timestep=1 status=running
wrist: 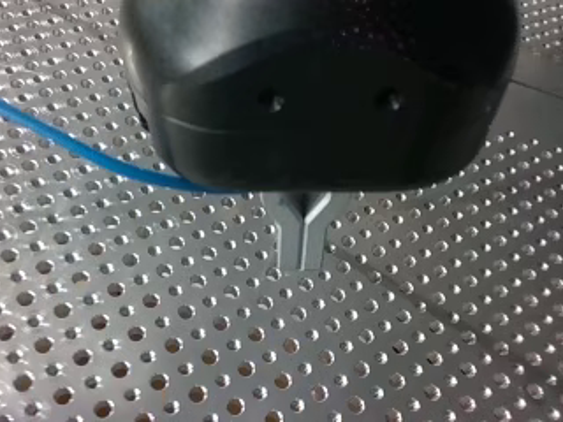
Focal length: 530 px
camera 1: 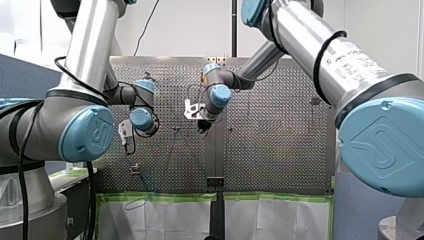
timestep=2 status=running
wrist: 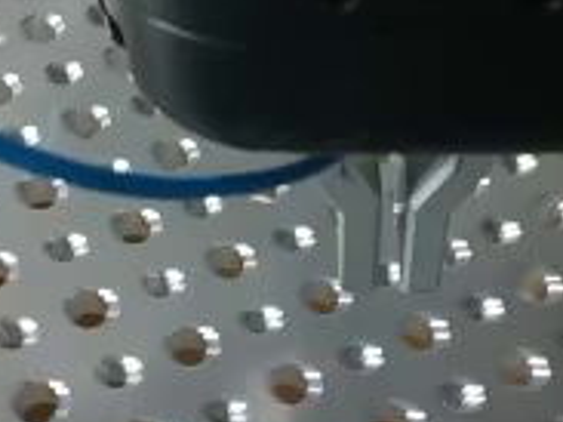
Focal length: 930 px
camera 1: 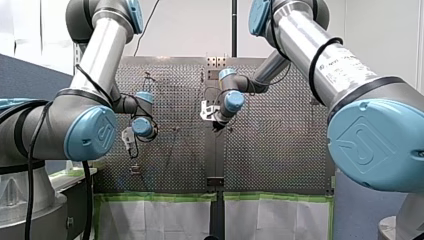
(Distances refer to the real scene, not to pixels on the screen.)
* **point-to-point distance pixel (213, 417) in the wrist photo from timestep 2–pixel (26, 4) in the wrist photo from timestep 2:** 108 millimeters
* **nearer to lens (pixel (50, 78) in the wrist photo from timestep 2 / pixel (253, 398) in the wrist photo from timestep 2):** Pixel (253, 398) in the wrist photo from timestep 2
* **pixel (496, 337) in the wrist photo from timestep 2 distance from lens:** 181 millimeters
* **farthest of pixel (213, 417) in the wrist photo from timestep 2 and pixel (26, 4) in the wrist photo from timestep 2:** Pixel (26, 4) in the wrist photo from timestep 2
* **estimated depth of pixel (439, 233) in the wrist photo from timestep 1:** 358 millimeters
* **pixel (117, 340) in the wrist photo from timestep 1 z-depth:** 270 millimeters
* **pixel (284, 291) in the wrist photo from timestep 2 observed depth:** 182 millimeters
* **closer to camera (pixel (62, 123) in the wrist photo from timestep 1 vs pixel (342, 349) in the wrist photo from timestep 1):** Pixel (342, 349) in the wrist photo from timestep 1
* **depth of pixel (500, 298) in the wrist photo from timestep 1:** 337 millimeters
